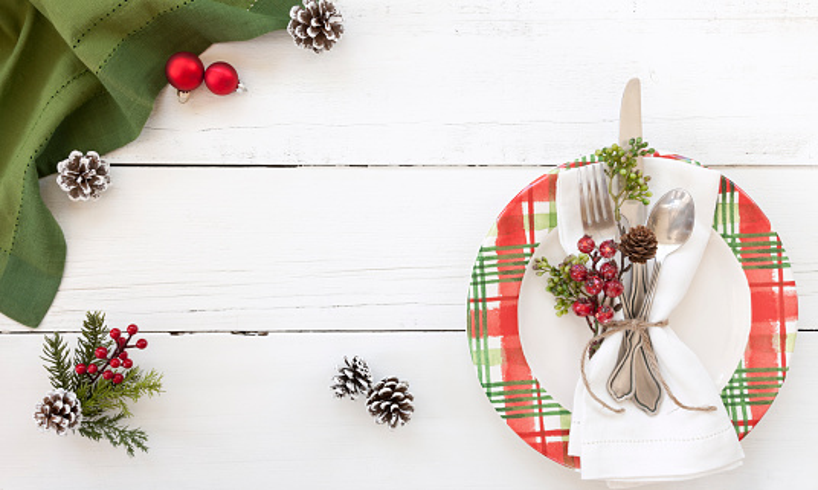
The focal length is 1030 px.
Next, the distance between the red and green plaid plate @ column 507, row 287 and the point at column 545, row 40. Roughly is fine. about 21 cm
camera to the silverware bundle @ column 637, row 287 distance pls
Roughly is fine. about 80 cm
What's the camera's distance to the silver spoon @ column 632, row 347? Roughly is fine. about 80 cm
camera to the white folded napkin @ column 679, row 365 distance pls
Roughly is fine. about 80 cm
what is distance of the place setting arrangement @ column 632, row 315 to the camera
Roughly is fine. about 80 cm
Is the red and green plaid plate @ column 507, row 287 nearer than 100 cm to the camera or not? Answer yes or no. yes
